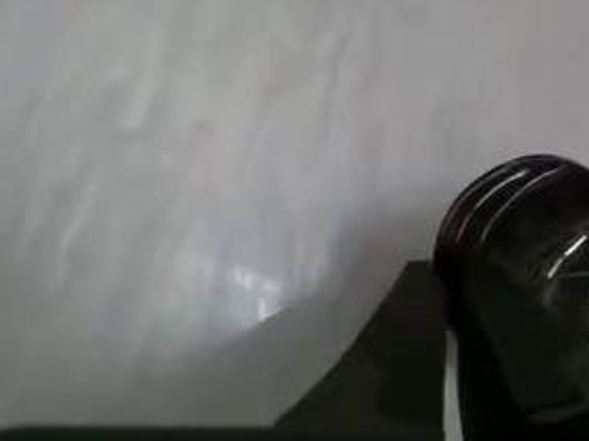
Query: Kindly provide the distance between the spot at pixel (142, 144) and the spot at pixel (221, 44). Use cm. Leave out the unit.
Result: 2.4
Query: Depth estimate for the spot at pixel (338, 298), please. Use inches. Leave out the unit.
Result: 4.8
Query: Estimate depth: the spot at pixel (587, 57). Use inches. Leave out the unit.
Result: 6.1
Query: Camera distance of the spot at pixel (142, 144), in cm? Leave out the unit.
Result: 11.6
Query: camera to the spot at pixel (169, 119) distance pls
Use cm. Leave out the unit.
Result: 11.8
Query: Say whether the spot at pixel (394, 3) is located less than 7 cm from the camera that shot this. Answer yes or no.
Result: no
